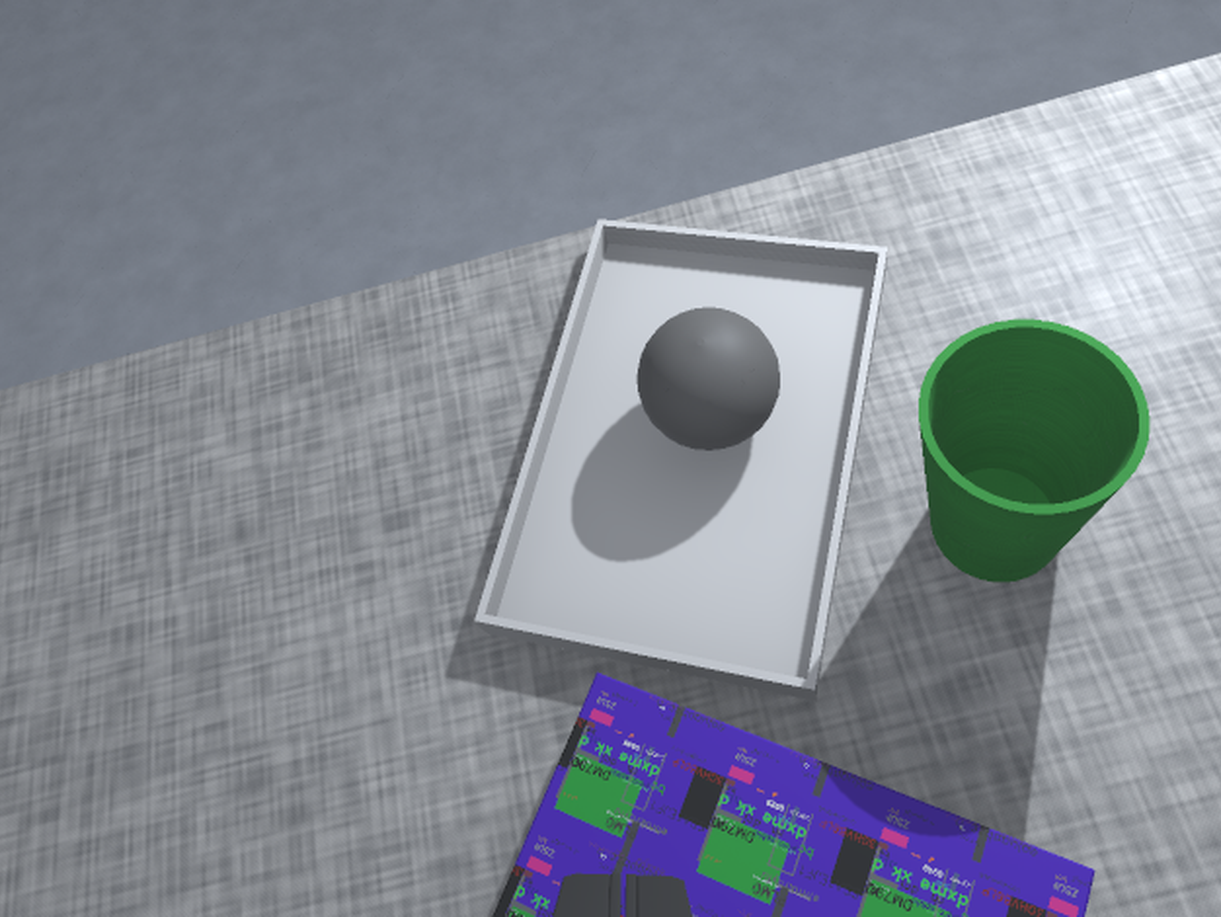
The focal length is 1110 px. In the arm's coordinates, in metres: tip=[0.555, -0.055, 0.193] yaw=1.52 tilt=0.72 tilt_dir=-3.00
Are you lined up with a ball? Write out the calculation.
Ball: at (708, 379)
Where the gripper would land, going straight down: below the picture
Offset right in the picture ≈ -0.004 m
Offset up in the picture ≈ 0.189 m
Picture right, in the arm's axes = (cos(yaw), sin(yaw)) = (cos(1.52), sin(1.52)) = (0.051, 0.999)
Picture up, in the arm's axes = (-sin(yaw), cos(yaw)) = (-0.999, 0.051)
Move = offset right × picture right + offset up × picture up = -0.004 × (0.051, 0.999) + 0.189 × (-0.999, 0.051) = (-0.189, 0.006) m
Target = tip + move = (0.555, -0.055) + (-0.189, 0.006) = (0.366, -0.049) m
Length of the move = √((-0.189)² + 0.006²) = 0.189 m
Lined up (within 0.02 m)? 0.189 ≥ 0.02, so no
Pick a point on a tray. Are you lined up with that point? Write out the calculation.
Tray: at (668, 514)
Where the gripper would land, going straight down: below the picture
Offset right in the picture ≈ -0.026 m
Offset up in the picture ≈ 0.158 m
Picture right, in the arm's axes = (cos(yaw), sin(yaw)) = (cos(1.52), sin(1.52)) = (0.051, 0.999)
Picture up, in the arm's axes = (-sin(yaw), cos(yaw)) = (-0.999, 0.051)
Move = offset right × picture right + offset up × picture up = -0.026 × (0.051, 0.999) + 0.158 × (-0.999, 0.051) = (-0.159, -0.018) m
Target = tip + move = (0.555, -0.055) + (-0.159, -0.018) = (0.396, -0.073) m
Length of the move = √((-0.159)² + (-0.018)²) = 0.160 m
Lined up (within 0.02 m)? 0.160 ≥ 0.02, so no
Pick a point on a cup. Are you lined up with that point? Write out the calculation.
Cup: at (1024, 443)
Where the gripper would land, going straight down: below the picture
Offset right in the picture ≈ 0.111 m
Offset up in the picture ≈ 0.170 m
Picture right, in the arm's axes = (cos(yaw), sin(yaw)) = (cos(1.52), sin(1.52)) = (0.051, 0.999)
Picture up, in the arm's axes = (-sin(yaw), cos(yaw)) = (-0.999, 0.051)
Move = offset right × picture right + offset up × picture up = 0.111 × (0.051, 0.999) + 0.170 × (-0.999, 0.051) = (-0.164, 0.120) m
Target = tip + move = (0.555, -0.055) + (-0.164, 0.120) = (0.391, 0.065) m
Length of the move = √((-0.164)² + 0.120²) = 0.203 m
Lined up (within 0.02 m)? 0.203 ≥ 0.02, so no
